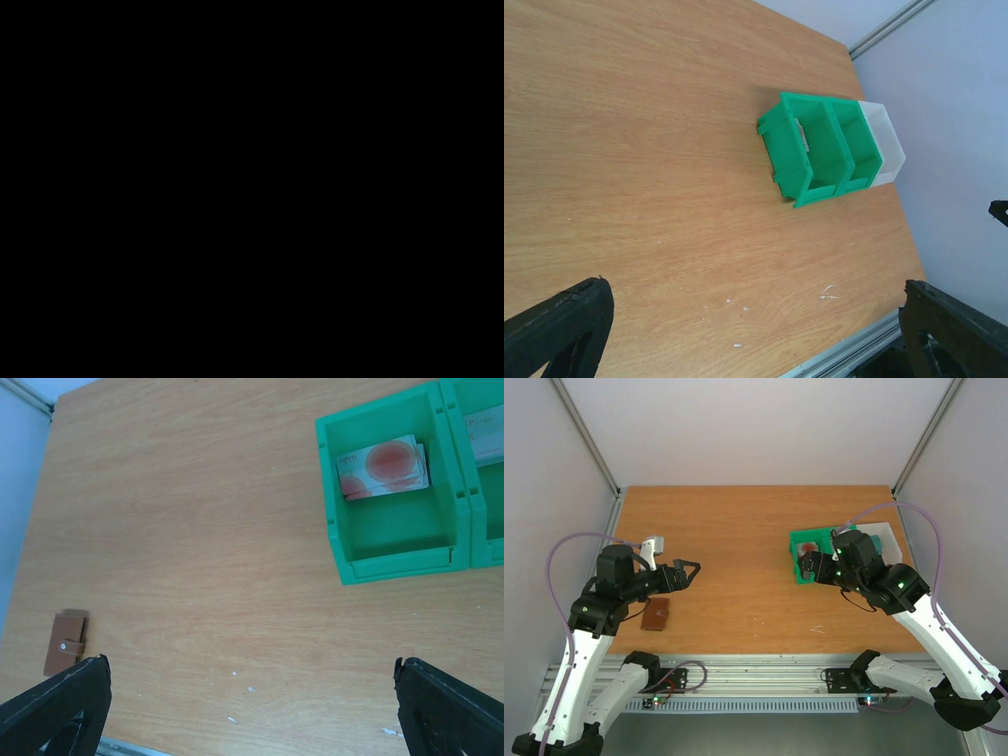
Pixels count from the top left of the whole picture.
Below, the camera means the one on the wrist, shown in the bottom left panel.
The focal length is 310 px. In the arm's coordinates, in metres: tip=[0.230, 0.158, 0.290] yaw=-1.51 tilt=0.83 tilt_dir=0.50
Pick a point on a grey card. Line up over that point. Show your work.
Grey card: at (488, 436)
Spot straight below the gripper: (358, 659)
Gap right in the image ≈ 0.151 m
Gap up in the image ≈ 0.224 m
Image right, in the arm's axes = (cos(yaw), sin(yaw)) = (cos(-1.51), sin(-1.51)) = (0.061, -0.998)
Image up, in the arm's axes = (-sin(yaw), cos(yaw)) = (0.998, 0.061)
Move = gap right × image right + gap up × image up = 0.151 × (0.061, -0.998) + 0.224 × (0.998, 0.061) = (0.233, -0.137) m
New position = tip + move = (0.230, 0.158) + (0.233, -0.137) = (0.463, 0.021) m
Distance to move = √(0.233² + (-0.137)²) = 0.270 m
Lined up before moving (within 0.02 m)? 0.270 ≥ 0.02, so no
